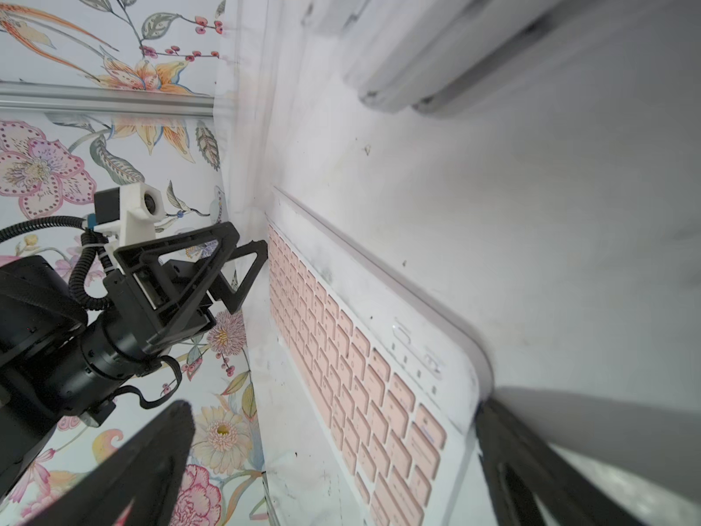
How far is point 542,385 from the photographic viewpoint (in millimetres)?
85

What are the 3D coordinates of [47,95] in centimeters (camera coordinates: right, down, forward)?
(-52.5, -27.0, 46.6)

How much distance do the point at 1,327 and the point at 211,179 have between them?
47.6cm

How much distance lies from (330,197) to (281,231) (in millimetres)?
99

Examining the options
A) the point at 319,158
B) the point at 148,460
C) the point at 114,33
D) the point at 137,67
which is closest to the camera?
the point at 148,460

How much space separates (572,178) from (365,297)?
9.8 cm

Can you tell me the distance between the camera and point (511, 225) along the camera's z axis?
0.278 ft

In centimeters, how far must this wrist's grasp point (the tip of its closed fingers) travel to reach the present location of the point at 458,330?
5.1

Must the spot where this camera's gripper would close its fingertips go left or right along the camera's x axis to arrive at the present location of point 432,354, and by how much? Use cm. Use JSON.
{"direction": "right", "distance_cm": 3.6}

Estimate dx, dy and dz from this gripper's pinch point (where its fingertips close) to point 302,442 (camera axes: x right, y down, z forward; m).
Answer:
(-0.046, 0.126, 0.212)

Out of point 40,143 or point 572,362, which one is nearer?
point 572,362

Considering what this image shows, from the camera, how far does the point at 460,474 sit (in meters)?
0.111

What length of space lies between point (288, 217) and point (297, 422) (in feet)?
0.681

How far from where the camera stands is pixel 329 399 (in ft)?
0.685

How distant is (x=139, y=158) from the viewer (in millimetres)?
553

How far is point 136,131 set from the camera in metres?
0.552

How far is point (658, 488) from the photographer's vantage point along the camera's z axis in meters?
0.068

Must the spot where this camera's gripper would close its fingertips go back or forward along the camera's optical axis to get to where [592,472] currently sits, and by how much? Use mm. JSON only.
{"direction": "back", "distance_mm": 19}

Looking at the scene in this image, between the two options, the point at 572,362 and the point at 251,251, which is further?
the point at 251,251

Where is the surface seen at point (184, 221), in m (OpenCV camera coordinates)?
(-0.346, -0.082, 0.587)

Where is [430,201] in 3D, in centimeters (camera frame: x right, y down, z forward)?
(2.9, -2.1, 10.9)

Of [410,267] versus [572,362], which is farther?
[410,267]

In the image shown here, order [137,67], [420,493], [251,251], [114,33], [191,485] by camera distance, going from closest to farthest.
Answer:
[420,493], [251,251], [114,33], [137,67], [191,485]

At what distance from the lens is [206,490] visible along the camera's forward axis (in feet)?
1.883

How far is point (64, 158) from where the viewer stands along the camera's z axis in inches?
19.50

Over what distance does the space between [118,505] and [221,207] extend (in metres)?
0.626

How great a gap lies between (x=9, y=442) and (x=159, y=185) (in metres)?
0.484
